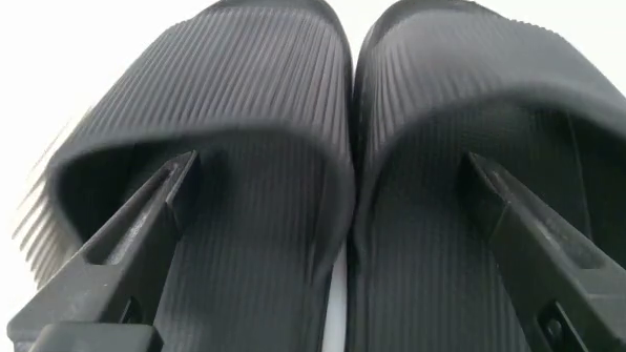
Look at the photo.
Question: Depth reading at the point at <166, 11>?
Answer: That's 20.9 cm.

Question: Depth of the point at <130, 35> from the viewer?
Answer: 20.0 cm, roughly.

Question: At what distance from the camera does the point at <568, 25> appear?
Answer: Depth: 21.1 cm.

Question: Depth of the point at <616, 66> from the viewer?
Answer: I'd estimate 19.9 cm.

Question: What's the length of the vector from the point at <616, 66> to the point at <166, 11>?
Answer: They're about 26.4 cm apart.

